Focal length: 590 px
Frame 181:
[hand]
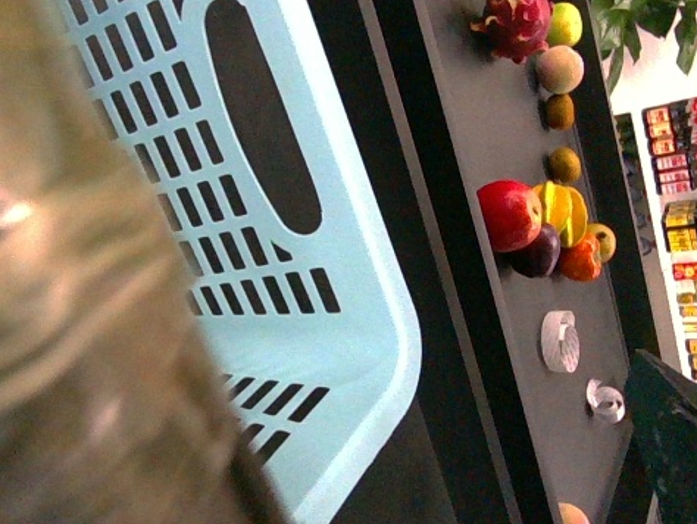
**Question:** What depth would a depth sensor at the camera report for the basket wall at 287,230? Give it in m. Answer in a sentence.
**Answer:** The distance between the lens and the basket wall at 287,230 is 0.274 m.

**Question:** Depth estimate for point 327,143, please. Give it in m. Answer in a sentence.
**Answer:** The range from the camera to point 327,143 is 0.251 m.

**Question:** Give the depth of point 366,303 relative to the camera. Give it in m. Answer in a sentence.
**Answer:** Relative to the camera, point 366,303 sits at a depth of 0.276 m.

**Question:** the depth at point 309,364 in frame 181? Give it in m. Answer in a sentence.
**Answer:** Point 309,364 in frame 181 lies at roughly 0.292 m from the camera.

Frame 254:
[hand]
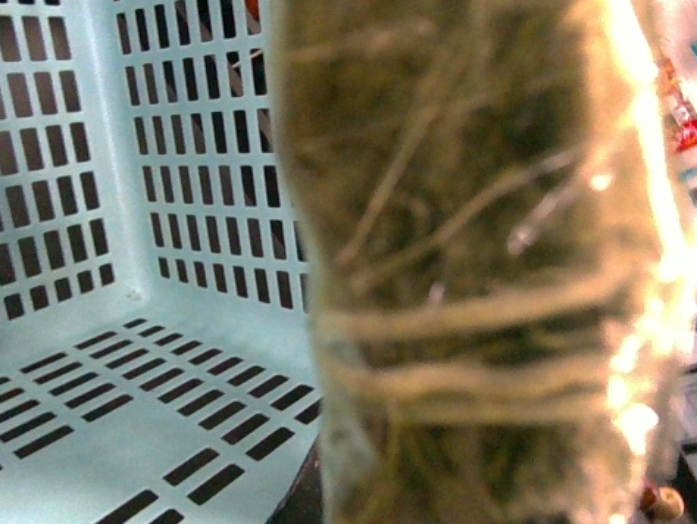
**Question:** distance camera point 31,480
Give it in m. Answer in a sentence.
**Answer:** By my estimate, point 31,480 is 0.217 m from the camera.

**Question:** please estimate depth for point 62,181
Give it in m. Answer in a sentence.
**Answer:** From the viewpoint of this photo, point 62,181 is 0.311 m away.

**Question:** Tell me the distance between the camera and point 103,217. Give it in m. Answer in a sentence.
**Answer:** Seen from the camera, point 103,217 lies at a depth of 0.330 m.

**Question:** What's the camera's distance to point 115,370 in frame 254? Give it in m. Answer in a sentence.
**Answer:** The image puts point 115,370 in frame 254 at a depth of 0.290 m.

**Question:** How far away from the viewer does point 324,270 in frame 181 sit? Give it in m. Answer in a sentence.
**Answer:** The depth of point 324,270 in frame 181 is 0.276 m.

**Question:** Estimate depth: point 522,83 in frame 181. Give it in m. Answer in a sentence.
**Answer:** Seen from the camera, point 522,83 in frame 181 lies at a depth of 1.040 m.

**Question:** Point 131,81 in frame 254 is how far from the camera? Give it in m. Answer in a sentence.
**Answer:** Point 131,81 in frame 254 sits 0.346 m from the camera.

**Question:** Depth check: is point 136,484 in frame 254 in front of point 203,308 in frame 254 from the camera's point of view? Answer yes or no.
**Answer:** yes

